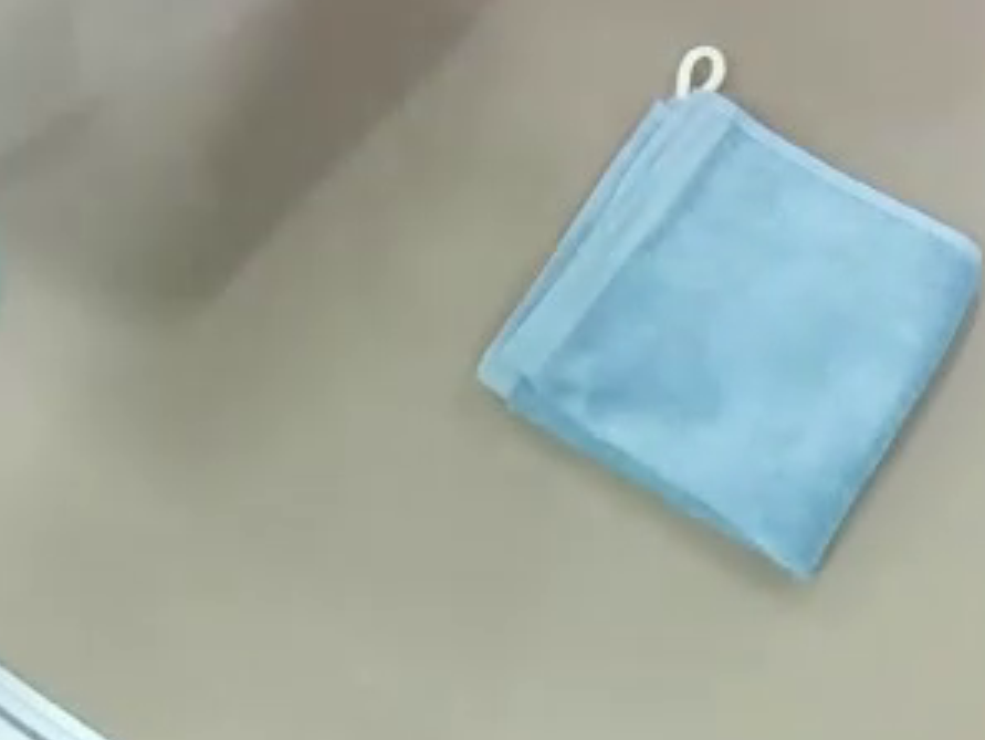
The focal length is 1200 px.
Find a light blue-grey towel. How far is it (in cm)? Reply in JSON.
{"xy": [737, 323], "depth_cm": 53.7}
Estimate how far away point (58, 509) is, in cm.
58.7
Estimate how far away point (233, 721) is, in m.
0.56
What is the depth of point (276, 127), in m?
0.60
